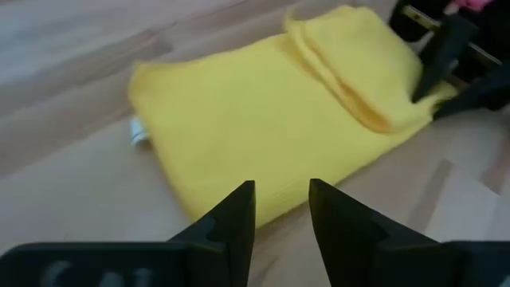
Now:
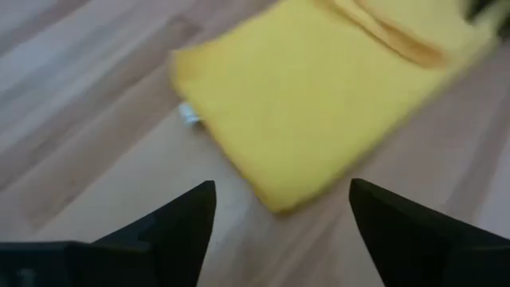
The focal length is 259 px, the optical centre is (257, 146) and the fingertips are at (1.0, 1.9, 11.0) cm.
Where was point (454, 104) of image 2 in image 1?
[393, 169]
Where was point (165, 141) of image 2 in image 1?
[102, 151]
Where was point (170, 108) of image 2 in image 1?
[117, 117]
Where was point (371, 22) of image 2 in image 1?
[333, 81]
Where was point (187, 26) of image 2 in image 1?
[160, 42]
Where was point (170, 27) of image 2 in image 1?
[141, 39]
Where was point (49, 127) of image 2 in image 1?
out of view
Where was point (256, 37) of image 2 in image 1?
[225, 69]
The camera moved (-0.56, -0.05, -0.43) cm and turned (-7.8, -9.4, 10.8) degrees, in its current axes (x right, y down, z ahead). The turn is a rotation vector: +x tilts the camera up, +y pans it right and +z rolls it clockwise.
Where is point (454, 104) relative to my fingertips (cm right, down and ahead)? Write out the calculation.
Same point in image 1: (393, 169)
Lens distortion: small
Without the rotation = (393, 169) rotated by (7.8, 9.4, -10.8) degrees = (452, 101)
Shift in y = 101 − 104 = -3 px, too small to triangulate
Depth ≈ 17.0 cm
Right of the camera ≈ 13.1 cm
Down from the camera ≈ -2.8 cm
From the fingertips = (right, down, depth) − fingertips = (13.1, -2.8, 17.0) − (1.0, 1.9, 11.0) = (12.1, -4.7, 6.0) cm
If I closed now, would that point be between the fingertips? no
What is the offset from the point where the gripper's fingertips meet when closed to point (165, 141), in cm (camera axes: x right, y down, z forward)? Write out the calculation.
Same point in image 1: (102, 151)
Lens distortion: small
Without the rotation = (102, 151) rotated by (7.8, 9.4, -10.8) degrees = (155, 140)
Shift in x = 155 − 165 = -10 px
Pixels from centre = 155 − 257 = -102 px
Depth = (focal length × move right − pixels from centre × move ahead) ÷ shift = (259 × (-0.56) − (-102) × (-0.43)) ÷ (-10) = (-145.04 − 43.86) ÷ (-10) = -188.9 ÷ (-10) = 18.9 cm
Right of the camera = (x − centre x) × depth ÷ focal length = (165 − 257) × 18.9 ÷ 259 = -6.7 cm
Down from the camera = (y − centre y) × depth ÷ focal length = (141 − 146) × 18.9 ÷ 259 = -0.4 cm
From the fingertips = (right, down, depth) − fingertips = (-6.7, -0.4, 18.9) − (1.0, 1.9, 11.0) = (-7.7, -2.3, 7.9) cm
If I closed now, would that point be between the fingertips? no
